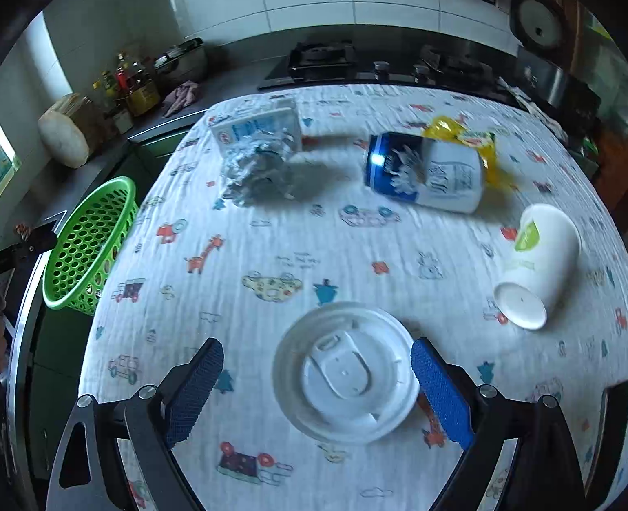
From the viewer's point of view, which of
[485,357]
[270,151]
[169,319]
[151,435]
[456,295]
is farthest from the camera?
[270,151]

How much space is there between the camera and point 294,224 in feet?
0.766

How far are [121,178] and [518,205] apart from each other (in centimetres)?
60.4

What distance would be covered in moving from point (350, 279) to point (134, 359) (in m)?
0.213

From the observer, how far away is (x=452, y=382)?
0.228 feet

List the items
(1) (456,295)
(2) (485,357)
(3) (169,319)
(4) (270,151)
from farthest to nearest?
(4) (270,151)
(3) (169,319)
(1) (456,295)
(2) (485,357)

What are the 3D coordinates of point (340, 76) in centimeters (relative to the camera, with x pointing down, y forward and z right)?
(-44.2, 50.3, 6.3)

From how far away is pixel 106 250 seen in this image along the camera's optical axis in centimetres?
24.8

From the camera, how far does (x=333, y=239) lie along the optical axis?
0.715 ft

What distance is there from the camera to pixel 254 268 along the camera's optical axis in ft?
0.699

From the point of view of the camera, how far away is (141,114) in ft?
2.070

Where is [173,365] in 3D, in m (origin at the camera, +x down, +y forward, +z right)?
(0.091, 0.173, -0.119)

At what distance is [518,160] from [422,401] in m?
0.351

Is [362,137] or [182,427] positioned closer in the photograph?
[182,427]

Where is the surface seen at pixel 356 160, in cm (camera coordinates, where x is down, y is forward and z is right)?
(-11.0, 27.5, 4.9)

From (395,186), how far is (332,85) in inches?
15.02

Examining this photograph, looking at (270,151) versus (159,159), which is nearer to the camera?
(270,151)

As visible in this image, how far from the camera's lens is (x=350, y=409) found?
142 mm

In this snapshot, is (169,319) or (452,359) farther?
(169,319)

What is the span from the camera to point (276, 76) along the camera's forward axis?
563 millimetres

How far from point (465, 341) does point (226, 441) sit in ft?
0.628

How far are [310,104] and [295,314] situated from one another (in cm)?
36.8

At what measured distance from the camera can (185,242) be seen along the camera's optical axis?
0.243 metres
